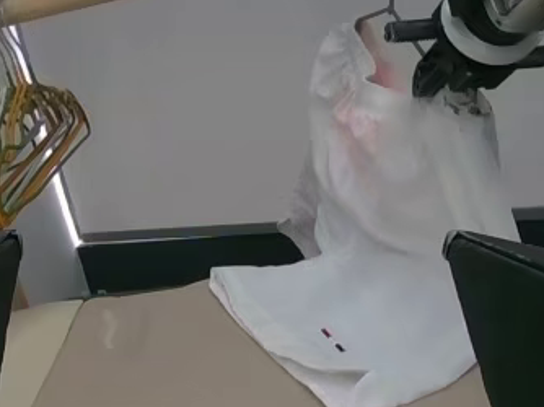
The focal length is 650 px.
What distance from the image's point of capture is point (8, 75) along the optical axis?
64.6cm

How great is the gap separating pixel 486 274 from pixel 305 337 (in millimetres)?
471

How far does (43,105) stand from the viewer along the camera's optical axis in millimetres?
707

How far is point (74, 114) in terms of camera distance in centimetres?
78.3

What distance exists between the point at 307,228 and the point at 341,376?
232 millimetres

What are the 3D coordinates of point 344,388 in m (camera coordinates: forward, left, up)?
(0.488, -0.052, -0.138)

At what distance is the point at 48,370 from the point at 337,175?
0.332 metres

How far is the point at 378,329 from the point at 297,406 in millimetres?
110

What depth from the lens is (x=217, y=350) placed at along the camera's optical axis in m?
0.565

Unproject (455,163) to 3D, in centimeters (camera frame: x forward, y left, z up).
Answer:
(56.4, -14.9, 3.3)

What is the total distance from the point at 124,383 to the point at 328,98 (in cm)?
32.3

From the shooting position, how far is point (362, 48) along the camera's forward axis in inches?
23.52

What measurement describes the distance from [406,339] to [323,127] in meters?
0.215

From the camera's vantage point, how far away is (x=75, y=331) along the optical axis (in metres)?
0.640

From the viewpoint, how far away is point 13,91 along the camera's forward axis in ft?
2.095

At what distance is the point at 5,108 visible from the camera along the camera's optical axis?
619mm

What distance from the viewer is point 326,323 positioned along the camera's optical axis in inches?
22.53

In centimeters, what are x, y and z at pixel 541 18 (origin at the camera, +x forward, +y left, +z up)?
(42.8, -16.5, 11.4)
